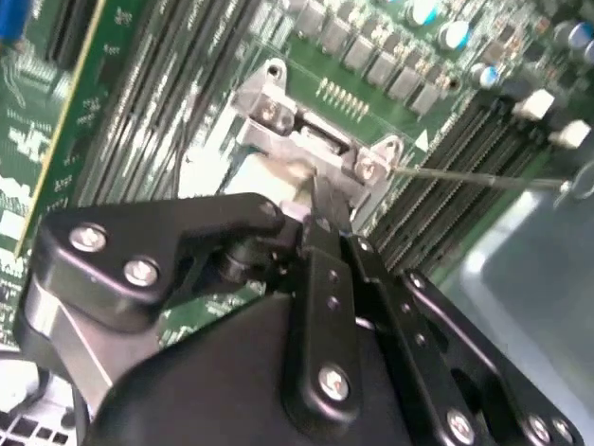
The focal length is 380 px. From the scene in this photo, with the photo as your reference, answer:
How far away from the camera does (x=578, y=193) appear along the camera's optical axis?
0.482 feet

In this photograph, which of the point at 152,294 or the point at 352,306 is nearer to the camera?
the point at 152,294

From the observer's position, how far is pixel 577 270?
0.446 ft

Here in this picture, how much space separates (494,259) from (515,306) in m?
0.03

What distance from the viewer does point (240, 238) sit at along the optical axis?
104 millimetres

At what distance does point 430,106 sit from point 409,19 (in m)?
0.03

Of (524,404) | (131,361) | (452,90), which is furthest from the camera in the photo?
(452,90)

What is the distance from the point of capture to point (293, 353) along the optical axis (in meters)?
0.07

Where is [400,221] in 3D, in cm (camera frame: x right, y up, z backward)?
(4.7, 0.1, -17.1)

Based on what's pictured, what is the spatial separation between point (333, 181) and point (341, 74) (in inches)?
1.65

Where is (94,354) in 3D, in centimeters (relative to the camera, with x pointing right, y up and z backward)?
(-3.4, -2.2, -6.2)

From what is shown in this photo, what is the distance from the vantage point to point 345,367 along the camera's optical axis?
0.220 ft

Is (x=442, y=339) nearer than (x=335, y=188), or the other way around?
(x=442, y=339)

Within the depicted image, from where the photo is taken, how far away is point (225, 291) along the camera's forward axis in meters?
0.11

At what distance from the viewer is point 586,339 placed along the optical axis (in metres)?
0.12

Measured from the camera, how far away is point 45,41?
5.30 inches

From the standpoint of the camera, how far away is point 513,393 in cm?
8.7

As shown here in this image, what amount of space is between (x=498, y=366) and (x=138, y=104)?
148 mm

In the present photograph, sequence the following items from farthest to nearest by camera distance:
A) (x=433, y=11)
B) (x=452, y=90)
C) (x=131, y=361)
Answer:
1. (x=452, y=90)
2. (x=433, y=11)
3. (x=131, y=361)

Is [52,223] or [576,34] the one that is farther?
[576,34]

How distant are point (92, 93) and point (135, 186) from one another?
0.145 ft

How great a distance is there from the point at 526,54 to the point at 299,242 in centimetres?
11.6

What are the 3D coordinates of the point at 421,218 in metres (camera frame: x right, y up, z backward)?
(0.057, 0.002, -0.171)
